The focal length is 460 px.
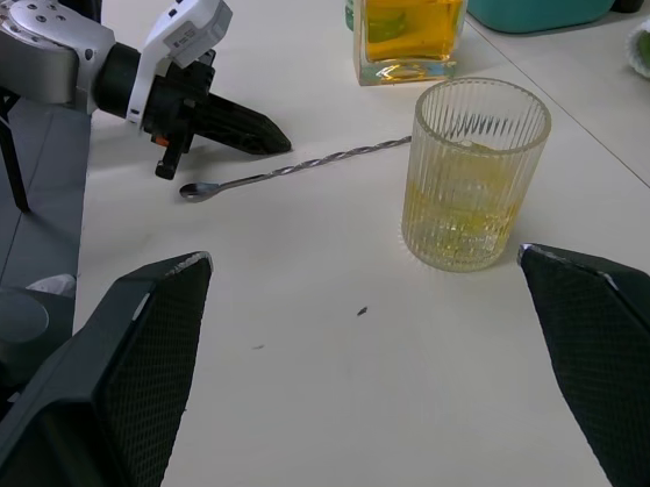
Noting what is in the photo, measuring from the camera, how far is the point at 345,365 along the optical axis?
24.1 centimetres

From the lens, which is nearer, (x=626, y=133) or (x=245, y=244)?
(x=245, y=244)

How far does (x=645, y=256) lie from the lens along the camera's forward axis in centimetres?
28.0

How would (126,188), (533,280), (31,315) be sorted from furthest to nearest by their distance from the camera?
(31,315)
(126,188)
(533,280)

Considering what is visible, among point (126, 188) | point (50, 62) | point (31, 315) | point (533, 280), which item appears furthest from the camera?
point (31, 315)

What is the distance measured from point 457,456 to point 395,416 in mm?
32

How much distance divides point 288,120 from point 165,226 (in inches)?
5.50

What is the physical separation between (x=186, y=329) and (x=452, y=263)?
0.214m

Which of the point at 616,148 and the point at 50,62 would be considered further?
the point at 616,148

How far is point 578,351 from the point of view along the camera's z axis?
0.083 meters

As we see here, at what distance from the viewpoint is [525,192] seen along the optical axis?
241 millimetres

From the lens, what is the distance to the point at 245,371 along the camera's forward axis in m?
0.240

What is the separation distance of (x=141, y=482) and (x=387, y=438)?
169 millimetres

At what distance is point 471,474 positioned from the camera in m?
0.205

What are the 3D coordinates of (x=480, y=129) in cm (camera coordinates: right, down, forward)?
(9.1, -6.7, 26.6)

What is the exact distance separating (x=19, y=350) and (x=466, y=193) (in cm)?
40.2

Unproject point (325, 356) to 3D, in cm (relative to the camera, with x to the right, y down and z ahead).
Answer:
(0.0, 6.0, 24.5)

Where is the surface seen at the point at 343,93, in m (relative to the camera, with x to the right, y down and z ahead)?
(0.016, -0.133, 0.403)

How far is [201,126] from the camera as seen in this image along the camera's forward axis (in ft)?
1.042

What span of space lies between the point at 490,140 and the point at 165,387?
242 millimetres

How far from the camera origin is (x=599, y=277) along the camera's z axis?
0.075m

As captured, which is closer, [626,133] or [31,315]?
[626,133]

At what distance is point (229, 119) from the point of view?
12.72 inches
